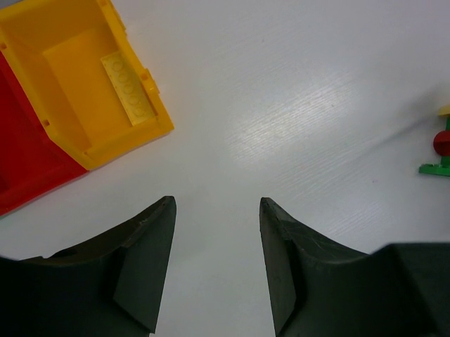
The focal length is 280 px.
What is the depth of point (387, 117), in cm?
38.4
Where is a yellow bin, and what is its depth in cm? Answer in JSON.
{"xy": [88, 87], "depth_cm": 35.0}
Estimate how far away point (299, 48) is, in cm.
37.1
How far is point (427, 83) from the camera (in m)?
0.385
